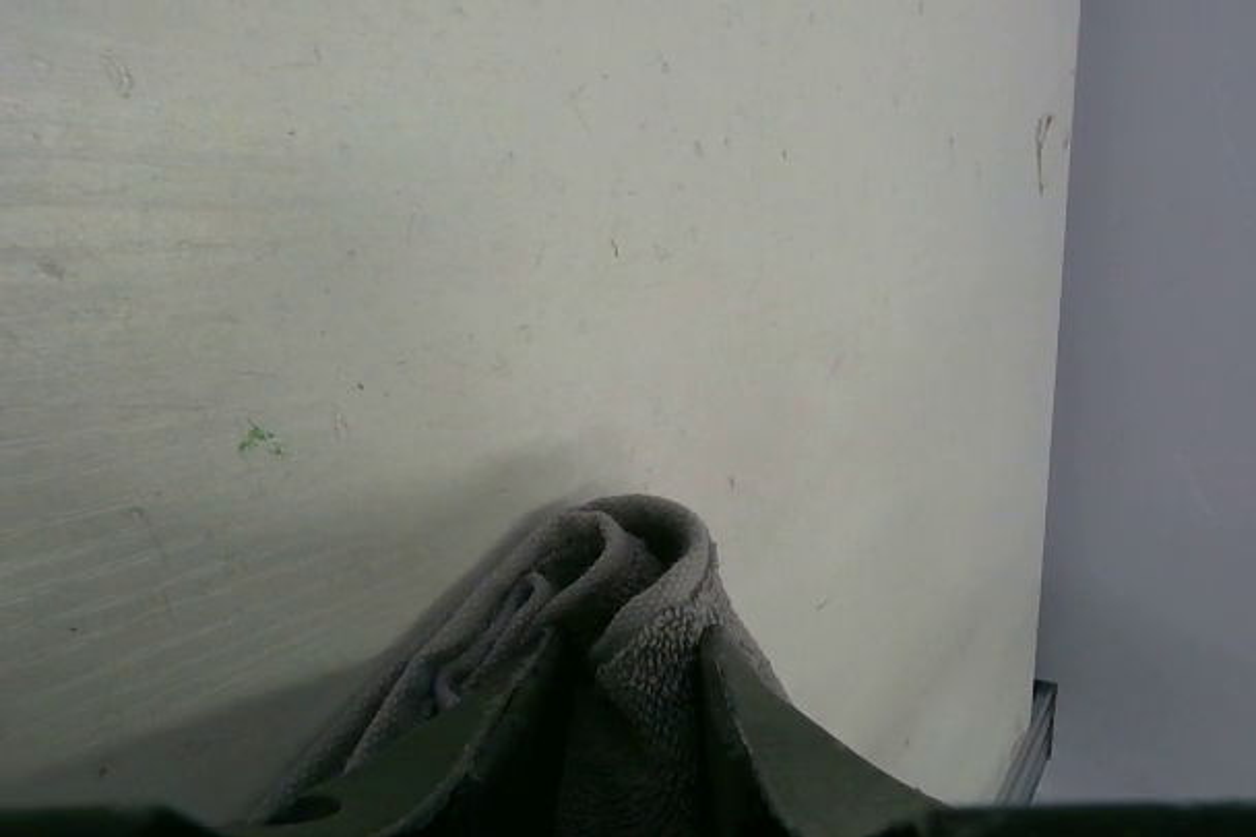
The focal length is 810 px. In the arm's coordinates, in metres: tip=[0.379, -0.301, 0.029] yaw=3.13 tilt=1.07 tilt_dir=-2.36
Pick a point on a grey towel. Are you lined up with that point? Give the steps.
Grey towel: at (616, 573)
Spot straight below the gripper: (535, 610)
Gap right in the picture: about -0.005 m (measured parallel to the ground, though from here the point appears right of the landing spot)
Gap up in the picture: about 0.013 m
Picture right, in the arm's axes = (cos(yaw), sin(yaw)) = (cos(3.13), sin(3.13)) = (-1.000, 0.012)
Picture up, in the arm's axes = (-sin(yaw), cos(yaw)) = (-0.012, -1.000)
Move = gap right * picture right + gap up * picture up = -0.005 * (-1.000, 0.012) + 0.013 * (-0.012, -1.000) = (0.005, -0.013) m
Target = tip + move = (0.379, -0.301) + (0.005, -0.013) = (0.384, -0.314) m
Length of the move = sqrt(0.005^2 + (-0.013)^2) = 0.014 m
Lined up (within 0.02 m)? 0.014 < 0.02, so yes
